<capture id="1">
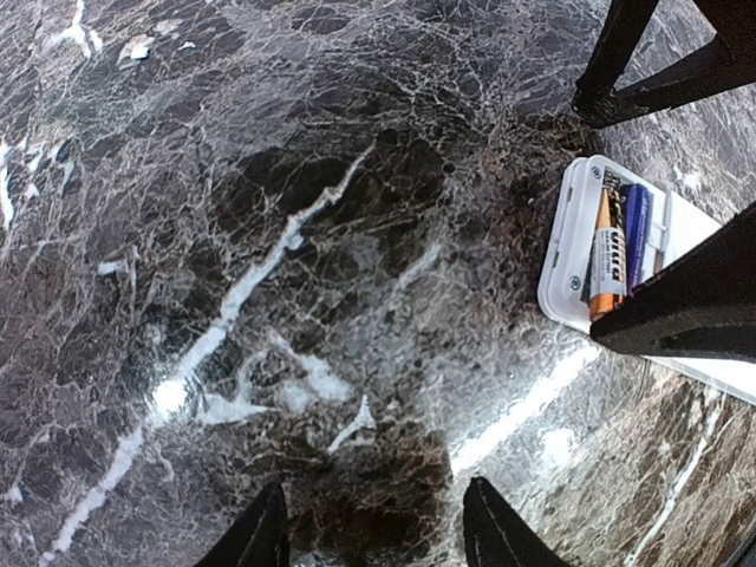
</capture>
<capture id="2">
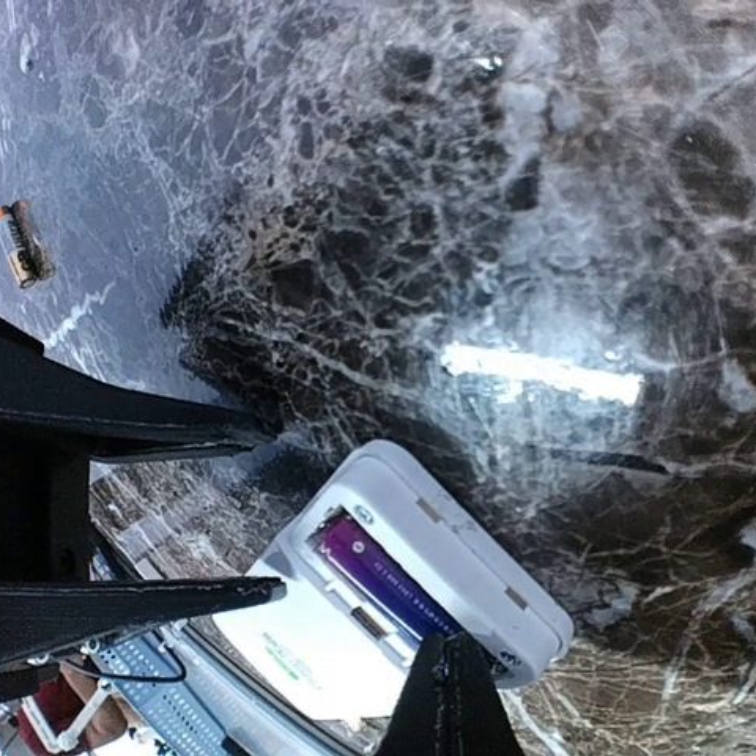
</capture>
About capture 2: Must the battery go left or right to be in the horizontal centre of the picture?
right
